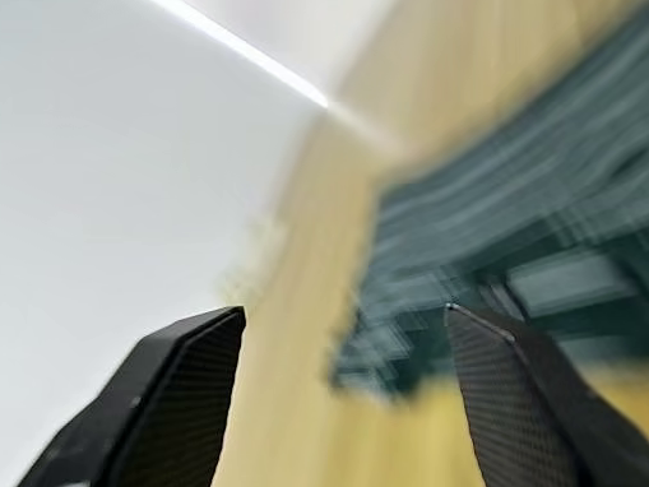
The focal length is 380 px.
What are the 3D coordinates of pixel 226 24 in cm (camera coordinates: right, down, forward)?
(-23.3, -52.0, 97.2)

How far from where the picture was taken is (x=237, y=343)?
9.7 cm

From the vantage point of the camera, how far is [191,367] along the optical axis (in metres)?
0.071

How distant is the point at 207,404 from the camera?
0.077 m

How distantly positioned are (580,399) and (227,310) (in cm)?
7.4

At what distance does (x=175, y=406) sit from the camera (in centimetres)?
6.5

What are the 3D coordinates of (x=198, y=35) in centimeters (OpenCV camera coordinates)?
(-29.0, -47.9, 94.0)

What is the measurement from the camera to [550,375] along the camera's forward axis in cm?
6.1

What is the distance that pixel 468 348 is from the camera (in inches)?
3.41

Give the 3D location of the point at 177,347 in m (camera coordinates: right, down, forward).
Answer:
(-0.027, 0.019, 0.070)

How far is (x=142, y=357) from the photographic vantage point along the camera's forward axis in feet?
0.222

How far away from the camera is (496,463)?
72 millimetres

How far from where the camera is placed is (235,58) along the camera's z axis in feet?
3.155
